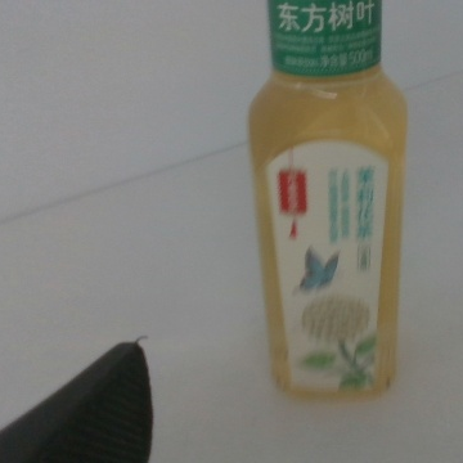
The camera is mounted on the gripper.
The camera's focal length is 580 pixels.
### To get the bottle at (327, 113) straight ahead of the gripper, up or down in its camera view? Answer in JSON.
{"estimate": "up"}

### What is the forward (approach-axis) distance from the jaw tips to the bottle at (327, 113)? Answer in cm. Round it. Answer in JSON.
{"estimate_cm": 10}

